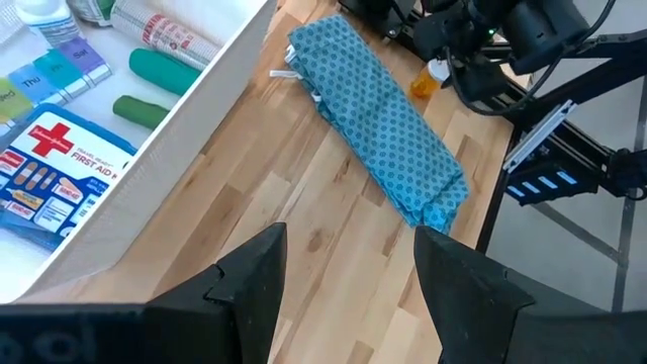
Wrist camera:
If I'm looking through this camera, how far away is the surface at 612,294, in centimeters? 184.2 cm
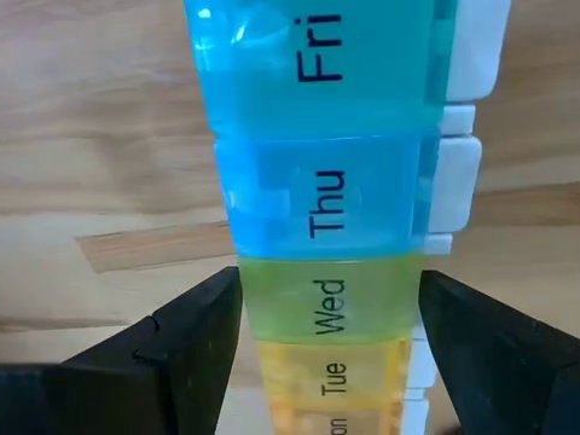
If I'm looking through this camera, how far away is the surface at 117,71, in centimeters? 10.1 cm
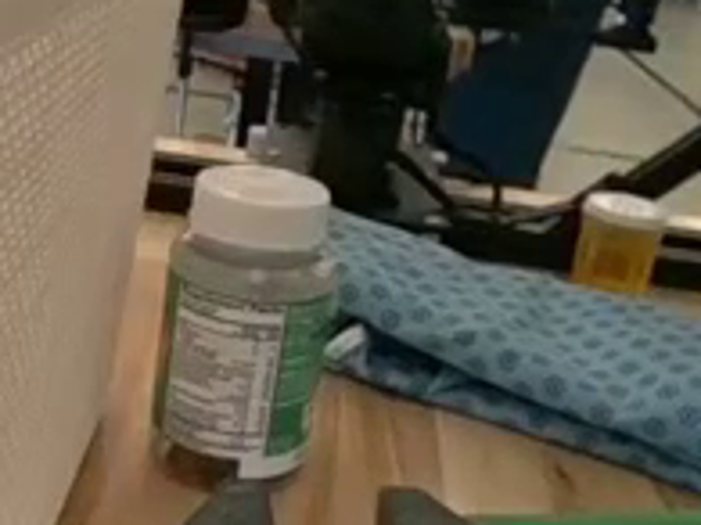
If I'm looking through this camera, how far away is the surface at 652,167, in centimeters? 75.1 cm
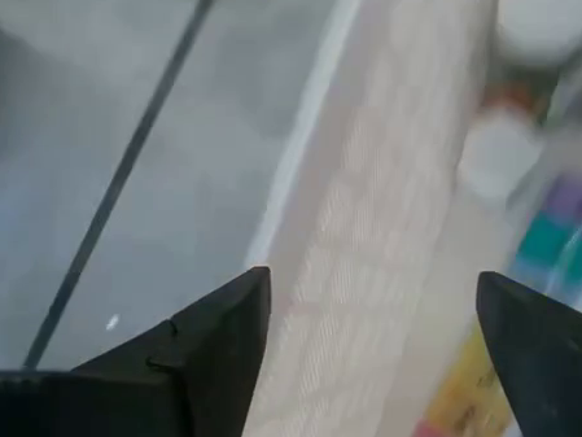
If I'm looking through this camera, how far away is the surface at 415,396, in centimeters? 28.1 cm
